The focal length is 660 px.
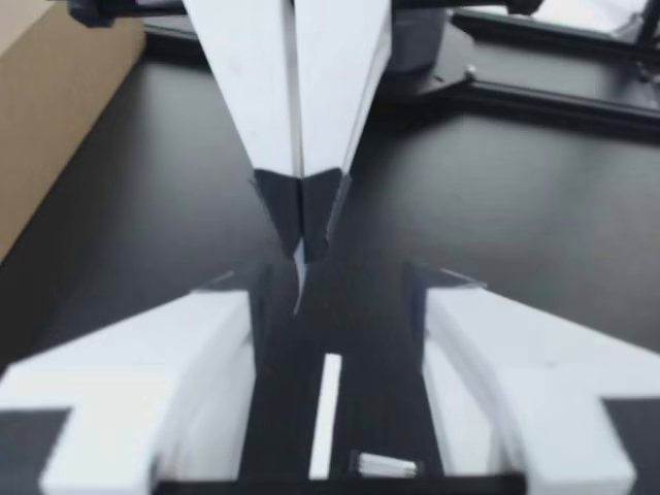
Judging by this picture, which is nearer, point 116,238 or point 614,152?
point 116,238

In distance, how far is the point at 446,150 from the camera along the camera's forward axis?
23.11 inches

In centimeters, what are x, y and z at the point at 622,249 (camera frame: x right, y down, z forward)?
(21.6, 0.4, 52.3)

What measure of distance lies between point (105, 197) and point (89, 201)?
1.2 cm

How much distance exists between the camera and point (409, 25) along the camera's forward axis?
59.9cm

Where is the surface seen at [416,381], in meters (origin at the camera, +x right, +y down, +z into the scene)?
(0.040, 0.084, 0.405)

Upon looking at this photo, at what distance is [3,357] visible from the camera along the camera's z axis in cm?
37.8

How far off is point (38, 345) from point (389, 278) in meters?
0.227

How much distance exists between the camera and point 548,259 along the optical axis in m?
0.501

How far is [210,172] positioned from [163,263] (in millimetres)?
104

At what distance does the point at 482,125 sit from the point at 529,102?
65 millimetres

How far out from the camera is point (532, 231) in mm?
523

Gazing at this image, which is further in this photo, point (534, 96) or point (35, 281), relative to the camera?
point (534, 96)

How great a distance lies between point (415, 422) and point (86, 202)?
281mm

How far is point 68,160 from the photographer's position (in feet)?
1.645

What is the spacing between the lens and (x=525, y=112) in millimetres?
649

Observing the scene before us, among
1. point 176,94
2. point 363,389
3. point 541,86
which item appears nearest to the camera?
point 363,389

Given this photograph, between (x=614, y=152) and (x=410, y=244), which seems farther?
(x=614, y=152)

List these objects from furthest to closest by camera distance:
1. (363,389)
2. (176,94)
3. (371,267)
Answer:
(176,94) > (371,267) > (363,389)

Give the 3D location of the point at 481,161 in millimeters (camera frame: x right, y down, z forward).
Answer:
(115, -73, 582)

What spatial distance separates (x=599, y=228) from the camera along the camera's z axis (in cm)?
53.7

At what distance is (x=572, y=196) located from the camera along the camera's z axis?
22.17 inches

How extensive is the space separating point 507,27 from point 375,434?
55.7 cm
